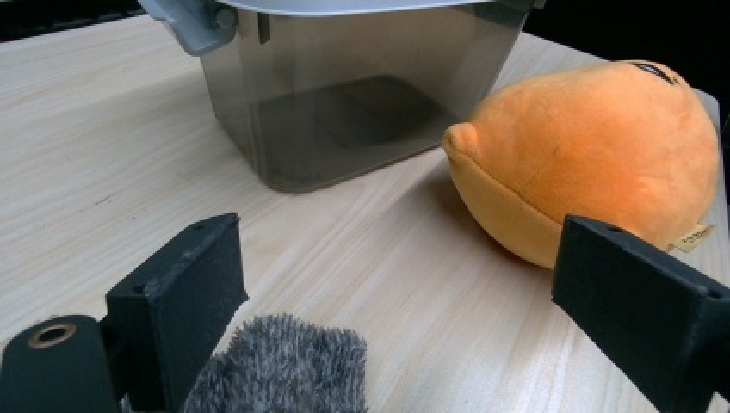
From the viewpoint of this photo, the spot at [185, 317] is 69 millimetres away.
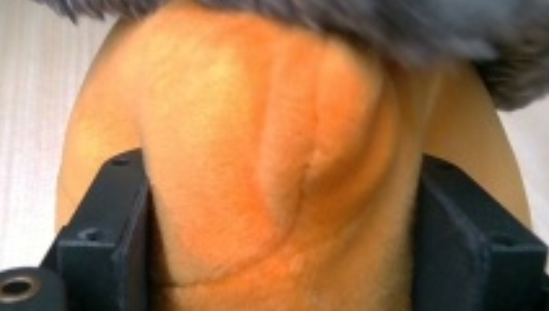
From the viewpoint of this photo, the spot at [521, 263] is 73 millimetres away.
